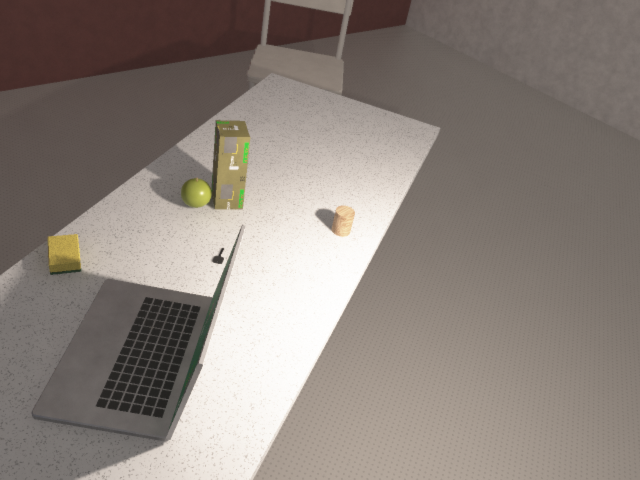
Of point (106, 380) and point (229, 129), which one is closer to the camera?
point (106, 380)

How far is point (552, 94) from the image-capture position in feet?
14.144

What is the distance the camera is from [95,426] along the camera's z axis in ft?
3.147

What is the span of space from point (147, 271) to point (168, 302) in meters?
0.115

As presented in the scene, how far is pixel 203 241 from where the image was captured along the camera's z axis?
1373 millimetres

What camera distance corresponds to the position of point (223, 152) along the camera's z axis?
137.4 cm

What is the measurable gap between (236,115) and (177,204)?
51.2 centimetres

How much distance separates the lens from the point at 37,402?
97.3 centimetres

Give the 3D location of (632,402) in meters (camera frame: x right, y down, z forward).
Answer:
(1.120, 0.583, 2.141)

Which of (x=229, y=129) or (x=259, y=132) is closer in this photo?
(x=229, y=129)

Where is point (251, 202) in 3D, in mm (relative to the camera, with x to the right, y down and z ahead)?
(-175, -96, 1522)

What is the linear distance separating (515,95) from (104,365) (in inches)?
151.25

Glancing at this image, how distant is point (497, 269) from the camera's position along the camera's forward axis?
8.594 feet

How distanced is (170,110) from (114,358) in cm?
240.5

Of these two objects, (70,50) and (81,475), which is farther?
(70,50)

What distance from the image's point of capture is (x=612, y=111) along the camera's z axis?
13.258ft

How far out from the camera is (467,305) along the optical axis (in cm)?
240.2
